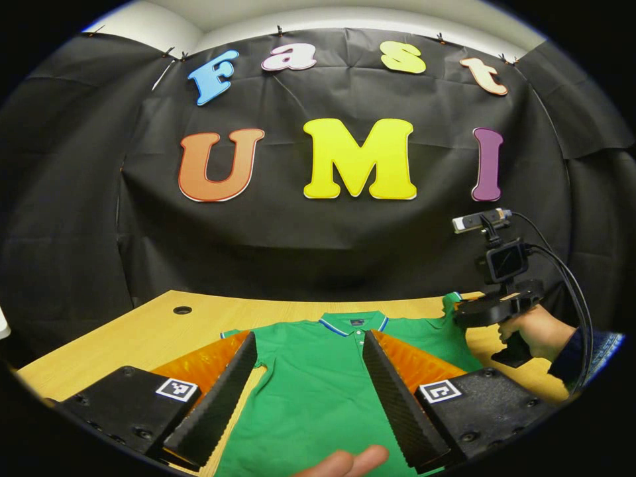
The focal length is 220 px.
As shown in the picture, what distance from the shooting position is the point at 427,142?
21.59 inches

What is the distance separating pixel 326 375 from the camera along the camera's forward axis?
276 mm

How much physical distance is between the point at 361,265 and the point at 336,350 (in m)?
0.329

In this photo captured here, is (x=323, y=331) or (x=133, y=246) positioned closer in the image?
(x=323, y=331)

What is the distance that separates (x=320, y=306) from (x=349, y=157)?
50.2 centimetres

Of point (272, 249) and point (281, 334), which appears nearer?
point (281, 334)

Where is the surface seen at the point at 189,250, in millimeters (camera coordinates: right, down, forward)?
(-446, 47, 639)

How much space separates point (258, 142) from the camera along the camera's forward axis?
0.623 metres

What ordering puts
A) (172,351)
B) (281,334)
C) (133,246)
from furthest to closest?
(133,246) > (281,334) > (172,351)

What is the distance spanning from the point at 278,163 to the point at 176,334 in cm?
61.1

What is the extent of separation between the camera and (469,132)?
0.504 metres

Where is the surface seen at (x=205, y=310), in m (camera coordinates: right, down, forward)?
(-0.308, 0.222, 0.492)

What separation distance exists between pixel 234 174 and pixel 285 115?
290mm

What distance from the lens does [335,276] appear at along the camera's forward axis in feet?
2.096

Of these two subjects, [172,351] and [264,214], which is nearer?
[172,351]

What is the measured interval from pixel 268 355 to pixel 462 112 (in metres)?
0.986

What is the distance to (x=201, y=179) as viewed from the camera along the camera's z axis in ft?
2.022

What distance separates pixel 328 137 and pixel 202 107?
54.4 cm

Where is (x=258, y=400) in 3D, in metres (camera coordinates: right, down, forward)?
(-0.083, 0.263, 0.211)

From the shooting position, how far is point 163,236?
62.1 centimetres

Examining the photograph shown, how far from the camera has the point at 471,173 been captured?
1.743 feet

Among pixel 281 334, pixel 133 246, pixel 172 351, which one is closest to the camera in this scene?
pixel 172 351

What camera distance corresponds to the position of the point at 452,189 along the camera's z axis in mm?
551
